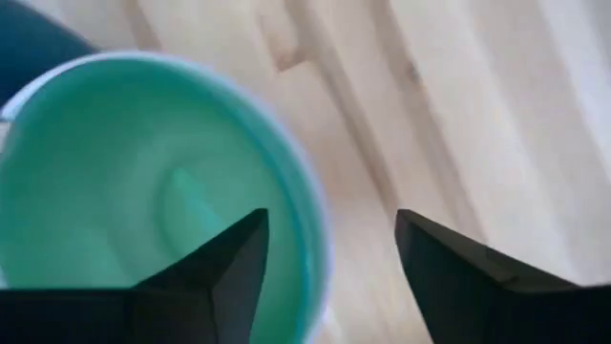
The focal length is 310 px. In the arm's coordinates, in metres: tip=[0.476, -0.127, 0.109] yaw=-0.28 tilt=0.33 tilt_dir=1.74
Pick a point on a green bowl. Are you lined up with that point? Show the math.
Green bowl: pixel (147, 154)
Spot straight below the gripper: (344, 188)
Error right in the picture ≈ -0.120 m
Error up in the picture ≈ 0.024 m
Picture right, in the arm's axes = (cos(yaw), sin(yaw)) = (cos(-0.28), sin(-0.28)) = (0.961, -0.276)
Picture up, in the arm's axes = (-sin(yaw), cos(yaw)) = (0.276, 0.961)
Move = error right × picture right + error up × picture up = -0.120 × (0.961, -0.276) + 0.024 × (0.276, 0.961) = (-0.109, 0.056) m
Target = tip + move = (0.476, -0.127) + (-0.109, 0.056) = (0.367, -0.071) m
Distance to move = √((-0.109)² + 0.056²) = 0.123 m
Lined up (within 0.02 m)? 0.123 ≥ 0.02, so no
